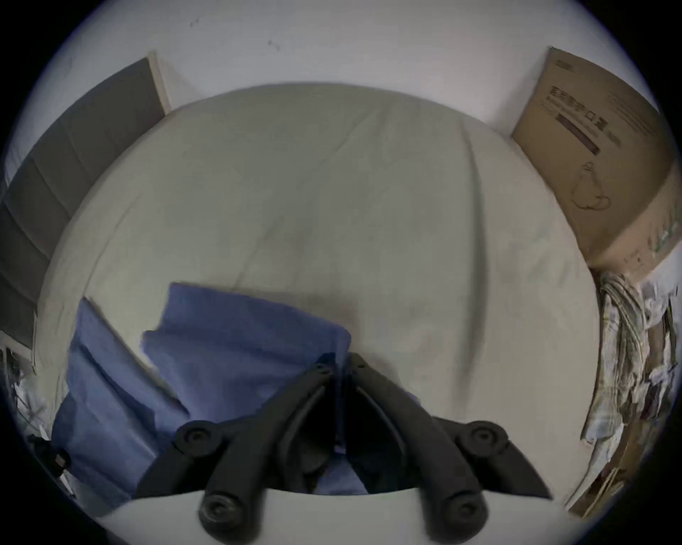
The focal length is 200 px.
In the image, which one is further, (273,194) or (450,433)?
(273,194)

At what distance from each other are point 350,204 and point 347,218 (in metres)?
0.019

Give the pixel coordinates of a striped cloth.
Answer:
(619, 353)

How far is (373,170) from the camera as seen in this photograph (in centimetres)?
22.8

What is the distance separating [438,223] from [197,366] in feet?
0.844

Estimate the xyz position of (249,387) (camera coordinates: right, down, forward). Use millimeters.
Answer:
(-65, 81, 119)

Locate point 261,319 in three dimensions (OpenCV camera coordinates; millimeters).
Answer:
(-58, 34, 138)

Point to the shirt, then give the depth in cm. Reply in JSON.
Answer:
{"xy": [235, 339], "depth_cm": 13.1}

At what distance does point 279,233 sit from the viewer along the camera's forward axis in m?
0.176

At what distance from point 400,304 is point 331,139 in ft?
0.844

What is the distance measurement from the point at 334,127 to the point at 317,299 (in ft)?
0.979

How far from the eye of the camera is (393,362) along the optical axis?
13.2 centimetres

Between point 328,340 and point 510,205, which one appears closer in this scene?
point 328,340

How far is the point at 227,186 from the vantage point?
20.5 cm

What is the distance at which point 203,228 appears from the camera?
0.176 m

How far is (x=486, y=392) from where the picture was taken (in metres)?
0.121

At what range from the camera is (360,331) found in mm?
142

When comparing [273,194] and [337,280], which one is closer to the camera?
[337,280]

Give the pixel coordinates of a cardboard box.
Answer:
(599, 155)

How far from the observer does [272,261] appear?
0.163 metres
